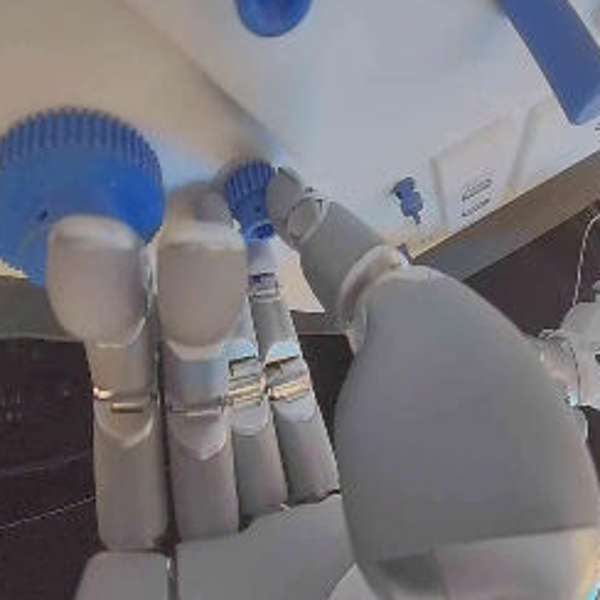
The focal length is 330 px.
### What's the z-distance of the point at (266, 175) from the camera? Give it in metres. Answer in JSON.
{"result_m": 0.127}

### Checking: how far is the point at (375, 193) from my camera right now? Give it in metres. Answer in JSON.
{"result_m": 0.178}

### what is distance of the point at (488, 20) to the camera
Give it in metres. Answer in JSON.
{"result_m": 0.077}

